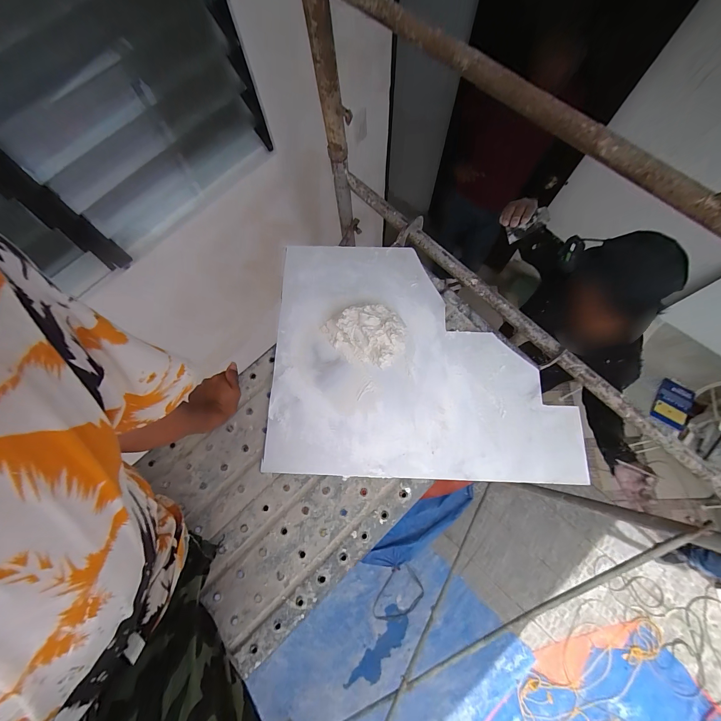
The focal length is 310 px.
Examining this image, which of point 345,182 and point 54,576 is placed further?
point 345,182

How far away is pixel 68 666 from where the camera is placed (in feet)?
0.624

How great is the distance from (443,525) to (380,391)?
209.3 centimetres

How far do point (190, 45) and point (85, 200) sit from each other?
47.9cm

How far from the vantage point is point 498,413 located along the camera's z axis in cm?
60.5

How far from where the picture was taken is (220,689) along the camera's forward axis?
304 millimetres

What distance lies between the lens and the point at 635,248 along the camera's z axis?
2.822 ft

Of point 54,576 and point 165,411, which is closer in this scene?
point 54,576

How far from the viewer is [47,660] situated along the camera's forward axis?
16.8 cm

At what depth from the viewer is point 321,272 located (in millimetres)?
684

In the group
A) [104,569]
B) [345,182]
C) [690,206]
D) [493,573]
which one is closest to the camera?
[104,569]

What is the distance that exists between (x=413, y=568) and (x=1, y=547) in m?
2.588

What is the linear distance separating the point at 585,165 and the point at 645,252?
5.510ft

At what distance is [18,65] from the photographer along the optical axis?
0.546m

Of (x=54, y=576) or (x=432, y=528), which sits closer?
(x=54, y=576)

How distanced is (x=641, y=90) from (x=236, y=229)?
7.337 feet

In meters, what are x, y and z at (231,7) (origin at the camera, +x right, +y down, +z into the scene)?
(-0.264, -0.723, 0.637)

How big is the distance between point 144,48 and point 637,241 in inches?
57.30

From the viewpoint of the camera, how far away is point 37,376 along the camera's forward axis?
13.1cm

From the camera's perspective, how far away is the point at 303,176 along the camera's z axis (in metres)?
1.210

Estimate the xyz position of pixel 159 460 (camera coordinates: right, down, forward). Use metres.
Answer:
(-0.391, 0.194, 0.606)

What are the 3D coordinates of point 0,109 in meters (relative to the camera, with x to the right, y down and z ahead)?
(-0.674, -0.469, 0.582)

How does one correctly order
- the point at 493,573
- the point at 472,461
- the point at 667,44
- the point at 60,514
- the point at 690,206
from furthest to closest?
the point at 493,573
the point at 667,44
the point at 472,461
the point at 690,206
the point at 60,514
